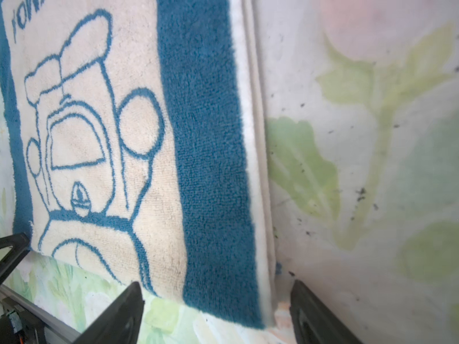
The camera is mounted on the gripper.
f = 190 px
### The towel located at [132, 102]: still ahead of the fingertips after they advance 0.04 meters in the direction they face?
Yes.

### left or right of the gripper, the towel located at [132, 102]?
left

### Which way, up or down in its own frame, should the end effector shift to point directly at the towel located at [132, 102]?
Up.

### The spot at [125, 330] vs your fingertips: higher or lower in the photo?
Lower.

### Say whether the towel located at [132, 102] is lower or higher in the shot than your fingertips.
Higher.

